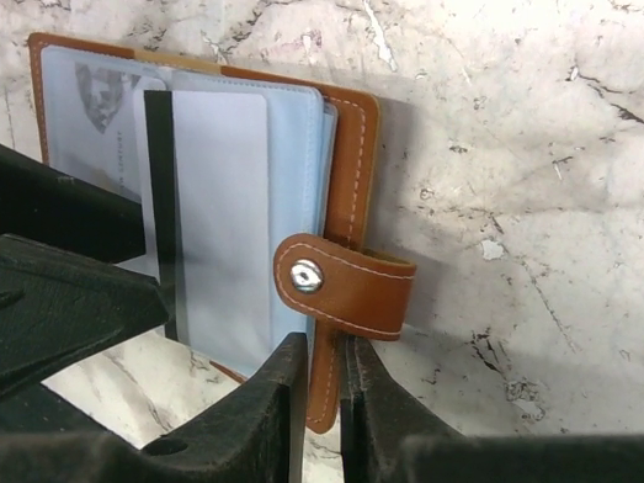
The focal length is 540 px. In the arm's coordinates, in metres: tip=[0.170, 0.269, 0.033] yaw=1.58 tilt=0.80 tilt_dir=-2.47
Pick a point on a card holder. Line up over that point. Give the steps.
Card holder: pixel (358, 303)
Spot straight below the gripper: (365, 321)
Gap right in the image ≈ 0.011 m
Gap up in the image ≈ 0.015 m
Image right, in the arm's axes = (cos(yaw), sin(yaw)) = (cos(1.58), sin(1.58)) = (-0.009, 1.000)
Image up, in the arm's axes = (-sin(yaw), cos(yaw)) = (-1.000, -0.009)
Move = gap right * image right + gap up * image up = 0.011 * (-0.009, 1.000) + 0.015 * (-1.000, -0.009) = (-0.015, 0.011) m
Target = tip + move = (0.170, 0.269) + (-0.015, 0.011) = (0.155, 0.280) m
Length of the move = sqrt((-0.015)^2 + 0.011^2) = 0.019 m
Lined up before the move (within 0.02 m)? 0.019 < 0.02, so yes
